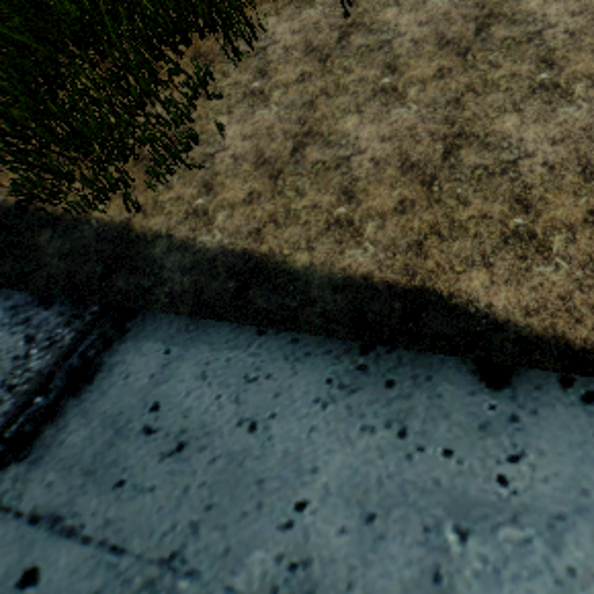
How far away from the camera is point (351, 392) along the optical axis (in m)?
3.09

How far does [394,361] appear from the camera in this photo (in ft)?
10.3

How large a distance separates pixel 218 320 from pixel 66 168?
80.3 inches

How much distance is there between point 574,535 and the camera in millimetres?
2360

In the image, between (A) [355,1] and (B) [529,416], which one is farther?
(A) [355,1]

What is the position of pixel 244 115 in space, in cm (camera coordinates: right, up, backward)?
(-35, 126, -440)

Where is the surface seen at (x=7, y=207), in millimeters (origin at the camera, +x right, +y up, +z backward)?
(-2068, 689, -4960)

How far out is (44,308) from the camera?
4.26m

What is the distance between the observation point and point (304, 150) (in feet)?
13.2

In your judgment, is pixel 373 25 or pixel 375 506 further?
pixel 373 25

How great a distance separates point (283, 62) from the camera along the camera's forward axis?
4.51m

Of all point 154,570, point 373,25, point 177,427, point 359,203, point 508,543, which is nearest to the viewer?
point 508,543

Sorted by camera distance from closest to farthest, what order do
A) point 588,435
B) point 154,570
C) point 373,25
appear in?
1. point 588,435
2. point 154,570
3. point 373,25

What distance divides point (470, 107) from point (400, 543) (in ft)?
7.73

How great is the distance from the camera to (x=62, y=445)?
3412 millimetres

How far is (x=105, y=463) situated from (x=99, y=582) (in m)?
0.54

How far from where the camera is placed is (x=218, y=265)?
3.88 m

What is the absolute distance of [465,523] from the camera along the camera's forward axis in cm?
252

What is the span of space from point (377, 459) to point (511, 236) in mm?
1251

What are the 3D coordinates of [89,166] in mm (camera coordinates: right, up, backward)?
(-1380, 908, -4507)

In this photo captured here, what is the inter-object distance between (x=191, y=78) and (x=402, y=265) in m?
2.27

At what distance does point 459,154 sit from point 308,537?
2068mm

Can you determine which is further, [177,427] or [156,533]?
[177,427]
